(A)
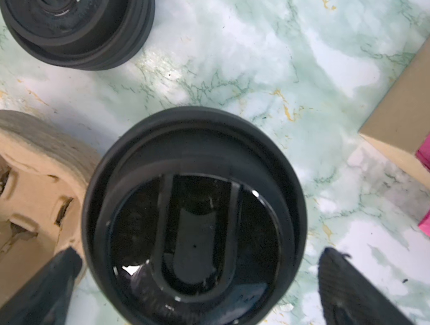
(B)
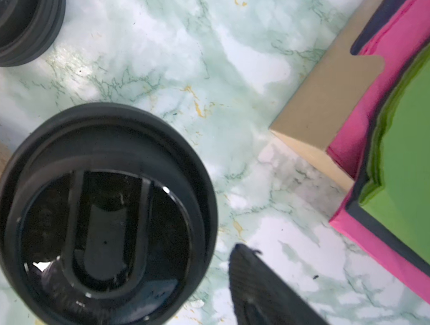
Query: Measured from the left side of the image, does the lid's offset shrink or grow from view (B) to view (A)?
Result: grow
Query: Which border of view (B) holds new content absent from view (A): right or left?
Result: right
